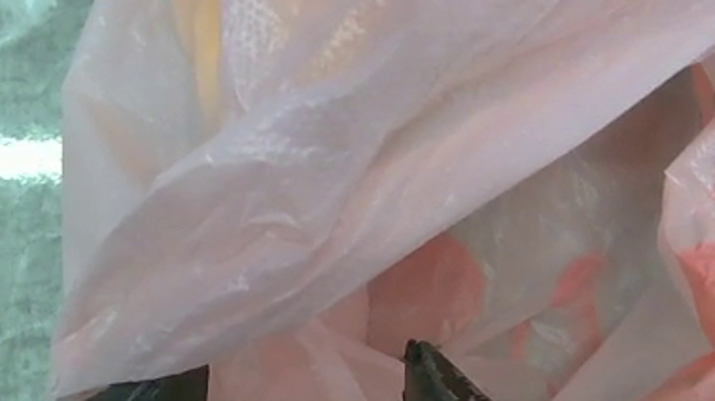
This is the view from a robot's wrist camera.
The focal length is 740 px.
[request] How far must you still advance to be level with the plastic bag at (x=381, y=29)?
[reply] approx. 4.5 cm
[request] Does the ray from the fingers go within 2.5 cm of the plastic bag?
[reply] no
